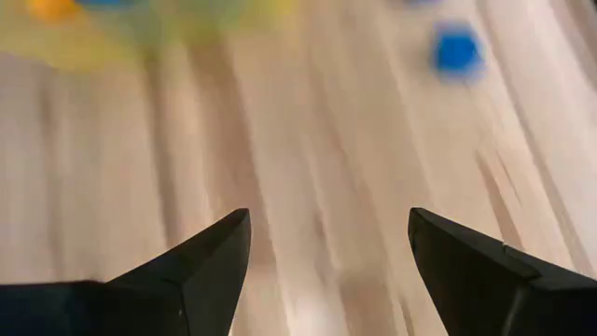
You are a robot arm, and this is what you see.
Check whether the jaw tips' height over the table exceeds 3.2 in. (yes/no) yes
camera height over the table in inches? 10
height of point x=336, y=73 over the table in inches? 0
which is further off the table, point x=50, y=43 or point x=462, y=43 point x=50, y=43
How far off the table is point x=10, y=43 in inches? 2
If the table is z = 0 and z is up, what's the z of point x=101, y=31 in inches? 2
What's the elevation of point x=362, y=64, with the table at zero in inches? 0
